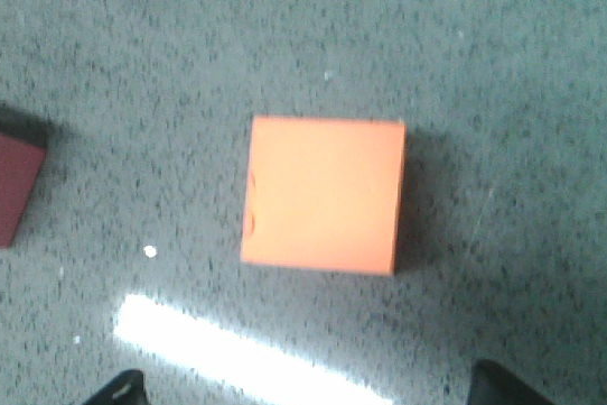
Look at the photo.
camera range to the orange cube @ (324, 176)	22 cm
